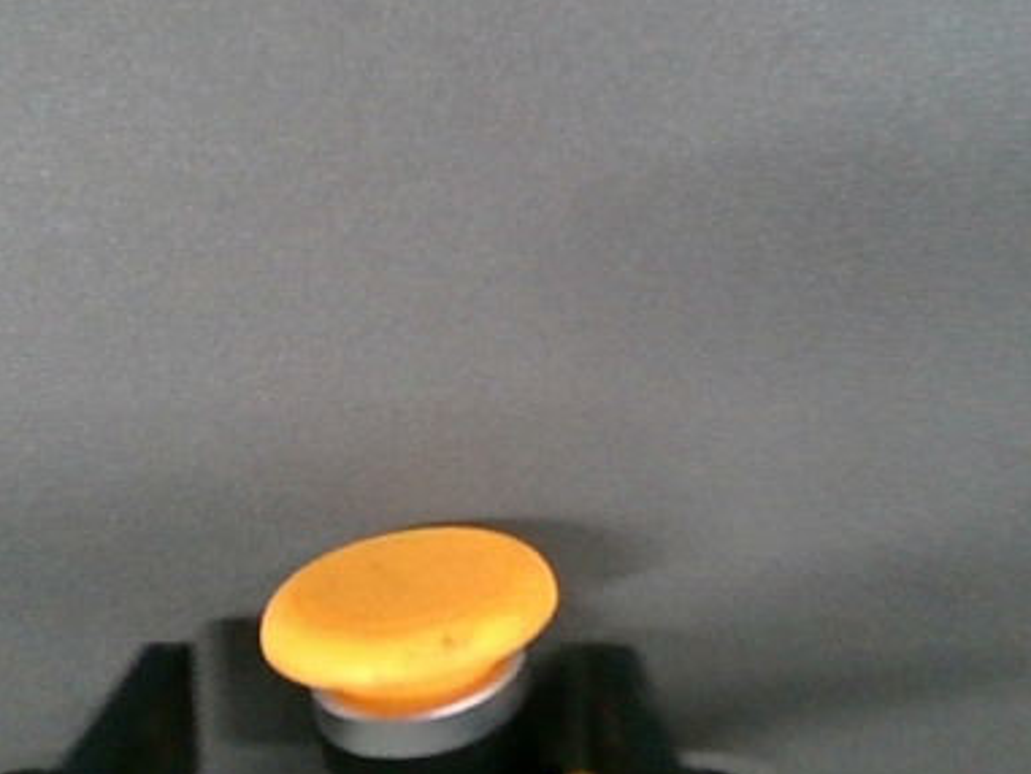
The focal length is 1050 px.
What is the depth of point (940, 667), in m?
0.157
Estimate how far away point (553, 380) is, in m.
0.154
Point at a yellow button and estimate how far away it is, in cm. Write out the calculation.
Pixel: (404, 621)
Edge pixels: (274, 665), (551, 573)
Apparent size = √((551 − 274)² + (665 − 573)²) = 292 px
True size ≈ 3.7 cm
Depth = focal length × true size ÷ apparent size = 1050 × 3.7 ÷ 292 = 13.3 cm
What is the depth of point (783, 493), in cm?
15.4
